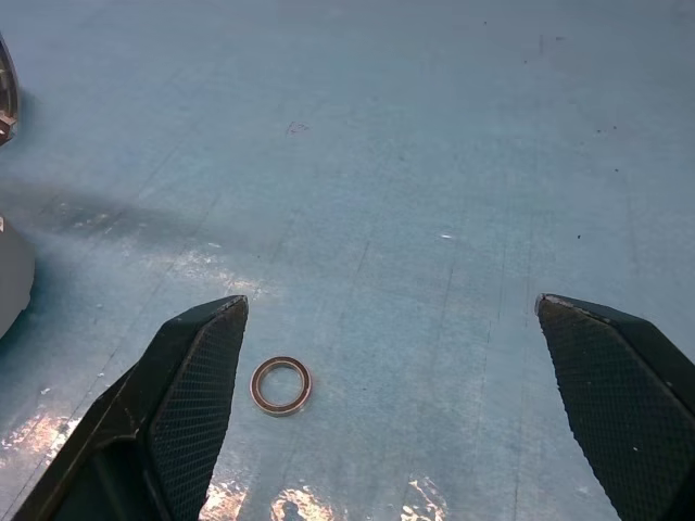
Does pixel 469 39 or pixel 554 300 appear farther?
pixel 469 39

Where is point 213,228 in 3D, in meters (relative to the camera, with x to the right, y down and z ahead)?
(-0.059, -0.014, 0.196)

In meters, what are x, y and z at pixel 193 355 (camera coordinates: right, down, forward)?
(-0.025, 0.016, 0.072)

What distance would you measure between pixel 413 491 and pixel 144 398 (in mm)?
103

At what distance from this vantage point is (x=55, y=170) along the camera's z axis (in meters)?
0.22

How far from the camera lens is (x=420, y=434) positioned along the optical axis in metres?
0.14

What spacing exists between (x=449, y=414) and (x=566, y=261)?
0.09 m

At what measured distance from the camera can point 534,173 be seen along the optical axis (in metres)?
0.21

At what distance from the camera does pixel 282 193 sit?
0.682 ft

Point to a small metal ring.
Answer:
(280, 384)

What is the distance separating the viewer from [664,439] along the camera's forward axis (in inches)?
2.49

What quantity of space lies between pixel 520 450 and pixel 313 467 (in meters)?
0.07

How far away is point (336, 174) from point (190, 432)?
0.16 m

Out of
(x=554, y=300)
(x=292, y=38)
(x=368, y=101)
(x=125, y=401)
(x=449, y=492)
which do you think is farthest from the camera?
(x=292, y=38)

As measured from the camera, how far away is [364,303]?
0.17m

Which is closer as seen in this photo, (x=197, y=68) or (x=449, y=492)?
(x=449, y=492)

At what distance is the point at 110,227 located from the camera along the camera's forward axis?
19.6 centimetres

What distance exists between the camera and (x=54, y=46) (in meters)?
0.29
